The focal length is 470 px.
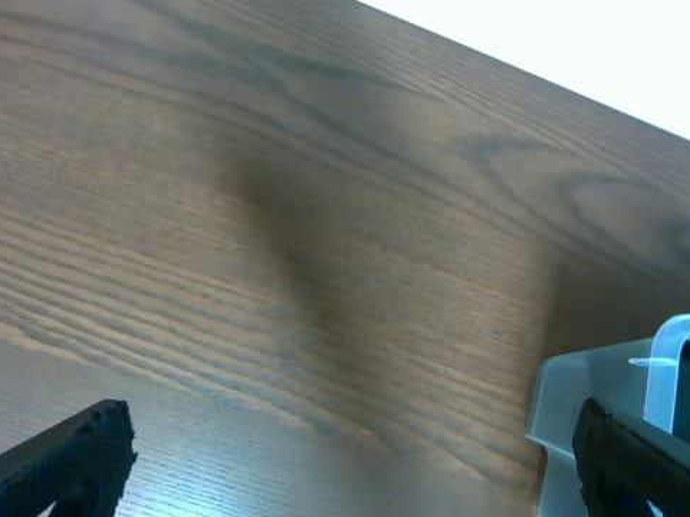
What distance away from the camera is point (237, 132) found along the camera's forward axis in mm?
362

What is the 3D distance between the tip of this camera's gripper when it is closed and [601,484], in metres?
0.050

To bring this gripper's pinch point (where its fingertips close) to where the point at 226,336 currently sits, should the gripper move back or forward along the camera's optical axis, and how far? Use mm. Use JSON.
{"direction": "forward", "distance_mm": 232}

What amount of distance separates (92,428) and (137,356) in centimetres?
25.3

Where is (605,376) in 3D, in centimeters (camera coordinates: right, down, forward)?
(16.2, 7.4, 28.8)

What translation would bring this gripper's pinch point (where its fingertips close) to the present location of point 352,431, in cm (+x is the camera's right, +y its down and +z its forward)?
(0.7, 8.9, 23.6)

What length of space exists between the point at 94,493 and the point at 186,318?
0.250 metres

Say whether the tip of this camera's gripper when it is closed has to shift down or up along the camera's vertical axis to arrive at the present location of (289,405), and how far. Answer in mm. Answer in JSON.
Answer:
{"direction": "down", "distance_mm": 69}

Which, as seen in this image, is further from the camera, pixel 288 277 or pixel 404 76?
pixel 404 76

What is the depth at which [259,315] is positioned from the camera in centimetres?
33.5

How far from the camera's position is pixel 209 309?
32.9 centimetres

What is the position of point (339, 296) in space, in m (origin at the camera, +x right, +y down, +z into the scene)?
(-0.004, 0.029, 0.350)

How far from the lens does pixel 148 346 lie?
316 millimetres

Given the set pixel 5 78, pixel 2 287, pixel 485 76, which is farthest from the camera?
pixel 485 76

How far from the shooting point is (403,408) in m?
0.342

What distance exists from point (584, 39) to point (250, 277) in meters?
0.337

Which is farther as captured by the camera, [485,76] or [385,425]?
[485,76]

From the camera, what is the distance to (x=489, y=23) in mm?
402

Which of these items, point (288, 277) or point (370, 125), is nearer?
point (288, 277)

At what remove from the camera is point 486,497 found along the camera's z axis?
0.341 m

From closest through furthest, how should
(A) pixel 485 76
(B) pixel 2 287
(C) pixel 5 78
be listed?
(B) pixel 2 287, (C) pixel 5 78, (A) pixel 485 76

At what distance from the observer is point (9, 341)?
30.0 centimetres

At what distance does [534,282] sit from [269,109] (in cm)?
25.7

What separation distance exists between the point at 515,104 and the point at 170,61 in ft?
0.972

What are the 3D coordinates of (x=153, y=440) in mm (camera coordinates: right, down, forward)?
(-126, 119, 304)

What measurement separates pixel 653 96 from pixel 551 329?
0.238 meters

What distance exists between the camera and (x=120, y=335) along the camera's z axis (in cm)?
31.4
